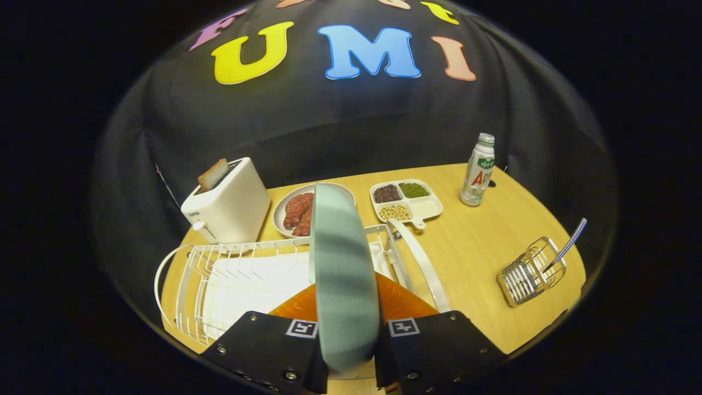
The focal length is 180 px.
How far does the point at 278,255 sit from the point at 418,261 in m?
0.26

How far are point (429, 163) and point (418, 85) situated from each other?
1.258ft

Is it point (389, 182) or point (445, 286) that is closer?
point (445, 286)

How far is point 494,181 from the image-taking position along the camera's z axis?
462mm

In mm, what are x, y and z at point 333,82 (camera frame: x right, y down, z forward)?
(-71, -455, 450)

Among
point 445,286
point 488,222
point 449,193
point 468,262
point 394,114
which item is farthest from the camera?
point 394,114

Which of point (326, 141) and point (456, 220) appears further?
point (326, 141)

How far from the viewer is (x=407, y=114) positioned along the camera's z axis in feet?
1.88

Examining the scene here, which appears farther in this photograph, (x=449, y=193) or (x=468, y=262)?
(x=449, y=193)

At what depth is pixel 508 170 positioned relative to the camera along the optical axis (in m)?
0.70

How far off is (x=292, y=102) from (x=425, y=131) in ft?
1.68

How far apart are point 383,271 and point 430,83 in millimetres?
750

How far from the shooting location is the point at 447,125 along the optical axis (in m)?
0.62

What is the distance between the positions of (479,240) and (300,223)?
38.1cm

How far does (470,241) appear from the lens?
301 millimetres

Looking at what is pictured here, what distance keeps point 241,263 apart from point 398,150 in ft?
2.15

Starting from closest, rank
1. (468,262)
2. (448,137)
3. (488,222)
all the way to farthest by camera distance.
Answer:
(468,262) → (488,222) → (448,137)

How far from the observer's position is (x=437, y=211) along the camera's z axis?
37.6 centimetres

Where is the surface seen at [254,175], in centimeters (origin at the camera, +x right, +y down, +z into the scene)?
(-24.8, -8.3, 38.7)

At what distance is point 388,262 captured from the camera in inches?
11.23

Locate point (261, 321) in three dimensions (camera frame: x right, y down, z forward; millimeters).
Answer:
(-45, 64, 58)

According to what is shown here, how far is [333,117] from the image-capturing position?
528 mm

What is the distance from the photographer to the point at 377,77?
46.6 centimetres
